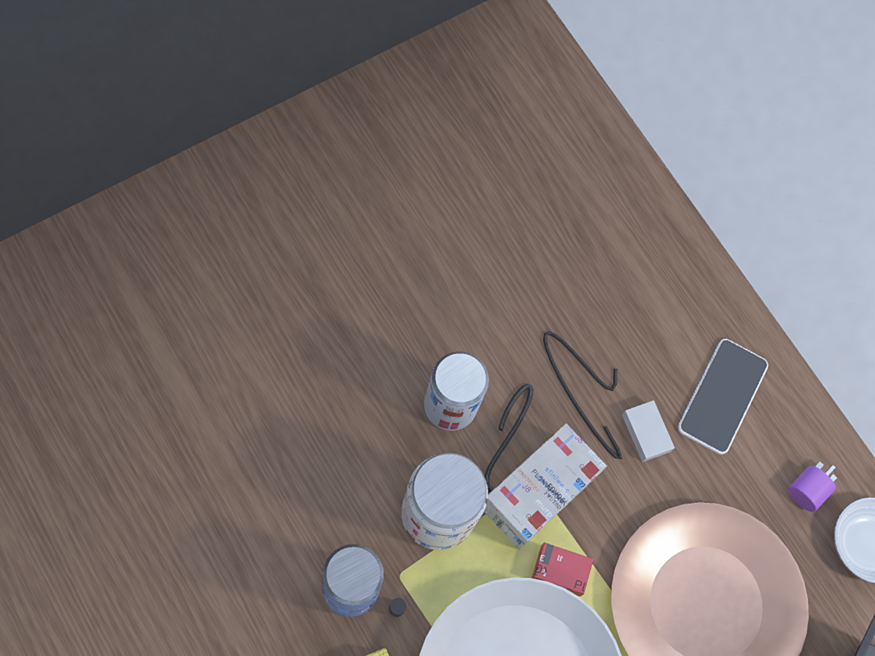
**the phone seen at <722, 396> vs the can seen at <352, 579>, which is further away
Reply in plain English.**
The phone, it's more distant.

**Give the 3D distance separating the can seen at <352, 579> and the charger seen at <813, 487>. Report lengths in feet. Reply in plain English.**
My estimate is 1.9 ft.

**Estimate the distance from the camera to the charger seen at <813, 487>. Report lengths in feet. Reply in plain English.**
Roughly 5.1 ft.

